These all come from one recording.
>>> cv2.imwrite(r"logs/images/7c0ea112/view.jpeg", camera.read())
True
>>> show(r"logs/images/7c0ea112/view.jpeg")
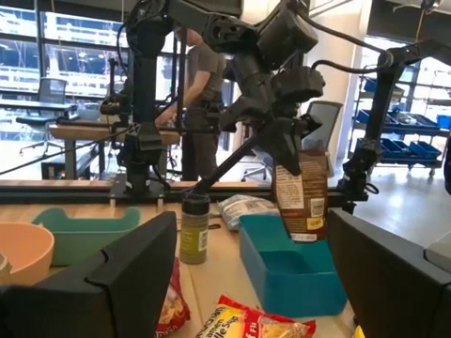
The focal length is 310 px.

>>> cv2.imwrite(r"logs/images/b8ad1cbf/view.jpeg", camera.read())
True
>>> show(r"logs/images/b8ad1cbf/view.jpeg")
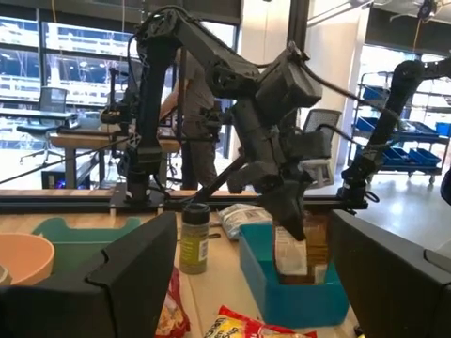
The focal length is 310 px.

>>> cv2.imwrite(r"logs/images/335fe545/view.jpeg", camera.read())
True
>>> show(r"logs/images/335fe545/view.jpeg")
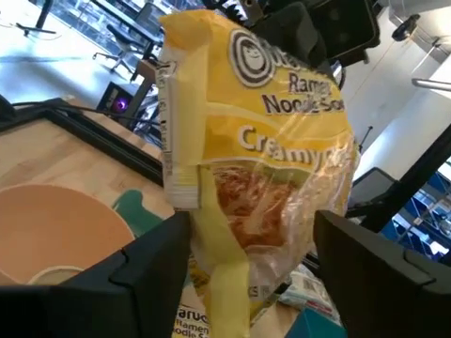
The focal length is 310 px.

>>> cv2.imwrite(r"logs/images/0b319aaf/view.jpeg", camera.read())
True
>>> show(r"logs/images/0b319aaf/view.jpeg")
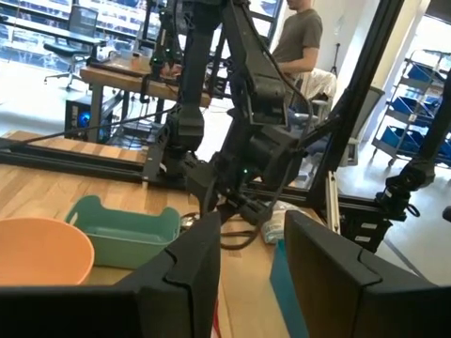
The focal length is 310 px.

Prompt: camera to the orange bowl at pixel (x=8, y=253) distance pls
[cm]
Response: 35.9

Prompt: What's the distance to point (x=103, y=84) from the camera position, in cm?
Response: 176.6

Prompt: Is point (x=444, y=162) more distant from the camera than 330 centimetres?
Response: yes

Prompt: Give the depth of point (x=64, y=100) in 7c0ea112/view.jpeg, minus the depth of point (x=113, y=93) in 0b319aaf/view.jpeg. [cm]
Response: 171.0

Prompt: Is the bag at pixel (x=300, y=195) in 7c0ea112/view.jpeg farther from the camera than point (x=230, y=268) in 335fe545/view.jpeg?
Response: yes

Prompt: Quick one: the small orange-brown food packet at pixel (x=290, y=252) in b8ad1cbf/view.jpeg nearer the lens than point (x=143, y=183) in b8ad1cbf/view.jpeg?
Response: yes

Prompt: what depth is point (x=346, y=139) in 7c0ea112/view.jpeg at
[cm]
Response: 424.2

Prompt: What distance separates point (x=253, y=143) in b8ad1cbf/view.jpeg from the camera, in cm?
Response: 40.7

